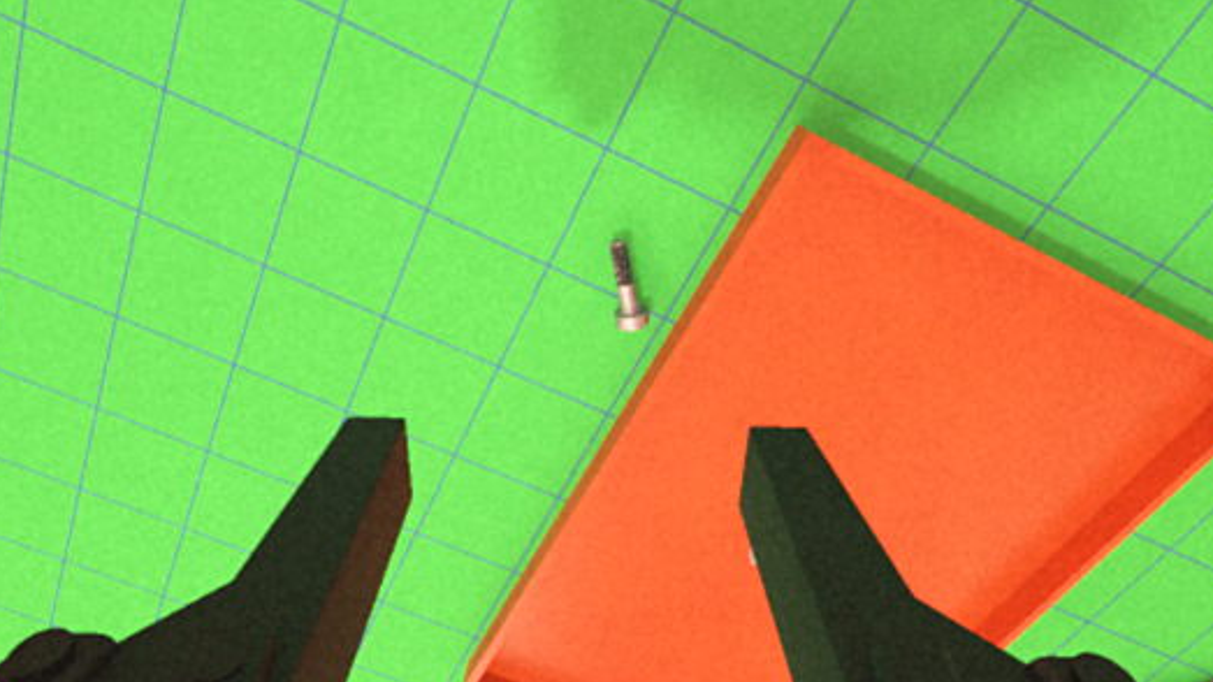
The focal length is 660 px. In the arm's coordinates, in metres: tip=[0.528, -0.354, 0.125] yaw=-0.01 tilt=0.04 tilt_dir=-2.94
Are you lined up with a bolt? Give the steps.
Bolt: pixel (627, 291)
Going straight down, the gripper lands at: (597, 211)
Error right in the picture ≈ 0.010 m
Error up in the picture ≈ -0.023 m
Picture right, in the arm's axes = (cos(yaw), sin(yaw)) = (cos(-0.01), sin(-0.01)) = (1.000, -0.010)
Picture up, in the arm's axes = (-sin(yaw), cos(yaw)) = (0.010, 1.000)
Move = error right * picture right + error up * picture up = 0.010 * (1.000, -0.010) + (-0.023) * (0.010, 1.000) = (0.010, -0.023) m
Target = tip + move = (0.528, -0.354) + (0.010, -0.023) = (0.538, -0.377) m
Distance to move = sqrt(0.010^2 + (-0.023)^2) = 0.025 m
Lined up (within 0.02 m)? 0.025 >= 0.02, so no
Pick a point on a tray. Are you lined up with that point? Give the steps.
Tray: pixel (919, 418)
Going straight down, the gripper lands at: (597, 211)
Error right in the picture ≈ 0.115 m
Error up in the picture ≈ -0.070 m
Picture right, in the arm's axes = (cos(yaw), sin(yaw)) = (cos(-0.01), sin(-0.01)) = (1.000, -0.010)
Picture up, in the arm's axes = (-sin(yaw), cos(yaw)) = (0.010, 1.000)
Move = error right * picture right + error up * picture up = 0.115 * (1.000, -0.010) + (-0.070) * (0.010, 1.000) = (0.114, -0.071) m
Target = tip + move = (0.528, -0.354) + (0.114, -0.071) = (0.642, -0.425) m
Distance to move = sqrt(0.114^2 + (-0.071)^2) = 0.134 m
Lined up (within 0.02 m)? 0.134 >= 0.02, so no
